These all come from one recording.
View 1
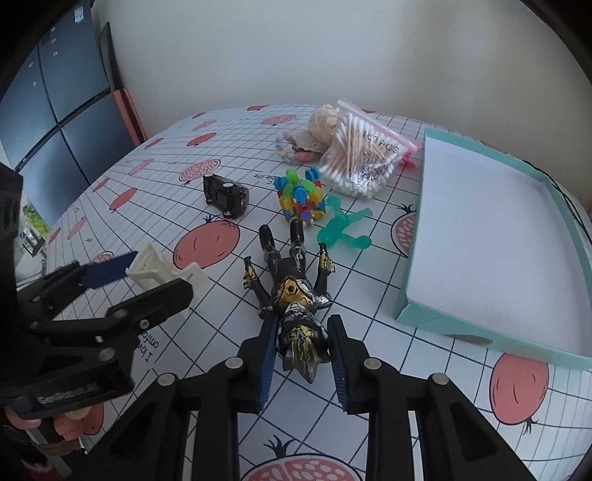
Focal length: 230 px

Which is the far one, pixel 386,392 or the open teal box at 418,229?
open teal box at 418,229

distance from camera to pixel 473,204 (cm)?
18.0

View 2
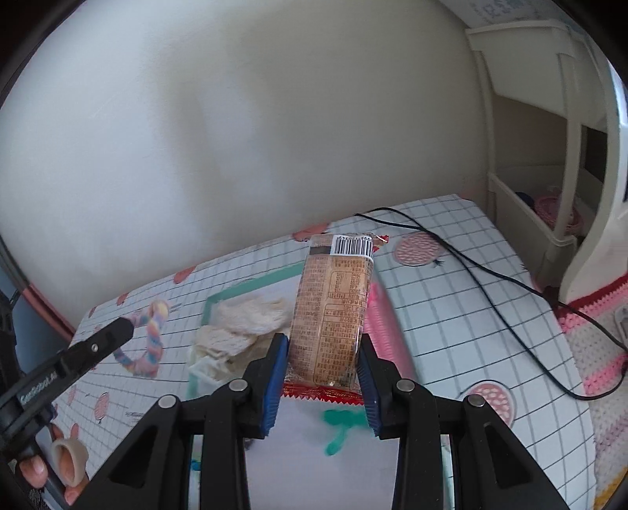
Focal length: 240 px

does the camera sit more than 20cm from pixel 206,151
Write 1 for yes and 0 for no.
1

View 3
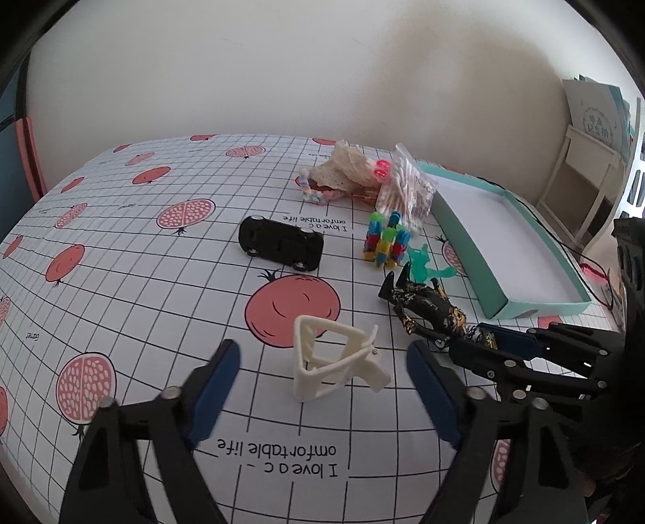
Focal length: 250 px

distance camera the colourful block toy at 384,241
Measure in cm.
20.1

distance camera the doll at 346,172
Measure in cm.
26.6

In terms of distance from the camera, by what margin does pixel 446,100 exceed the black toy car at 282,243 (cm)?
21.3

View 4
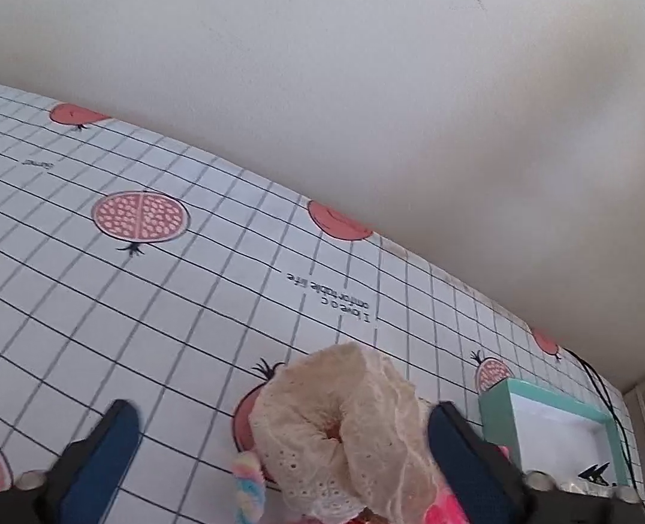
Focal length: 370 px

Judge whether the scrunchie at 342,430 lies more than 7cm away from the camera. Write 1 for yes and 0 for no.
1

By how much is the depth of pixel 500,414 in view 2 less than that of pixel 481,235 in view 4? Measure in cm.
27.3

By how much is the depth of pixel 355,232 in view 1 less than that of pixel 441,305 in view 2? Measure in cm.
4.2

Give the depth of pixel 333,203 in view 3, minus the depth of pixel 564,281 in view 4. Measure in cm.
-12.9

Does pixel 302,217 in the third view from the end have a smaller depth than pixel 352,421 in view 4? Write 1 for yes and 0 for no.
0

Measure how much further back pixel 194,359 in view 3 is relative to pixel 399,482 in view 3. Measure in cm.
3.9

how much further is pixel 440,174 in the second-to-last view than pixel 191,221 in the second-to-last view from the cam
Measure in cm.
13.7

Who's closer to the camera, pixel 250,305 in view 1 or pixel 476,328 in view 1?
pixel 476,328 in view 1

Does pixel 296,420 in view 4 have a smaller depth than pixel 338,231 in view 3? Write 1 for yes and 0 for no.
1

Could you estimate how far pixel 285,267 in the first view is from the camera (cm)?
14.4

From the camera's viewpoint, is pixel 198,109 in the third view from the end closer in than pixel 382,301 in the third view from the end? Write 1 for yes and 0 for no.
0

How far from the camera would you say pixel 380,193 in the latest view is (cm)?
39.7

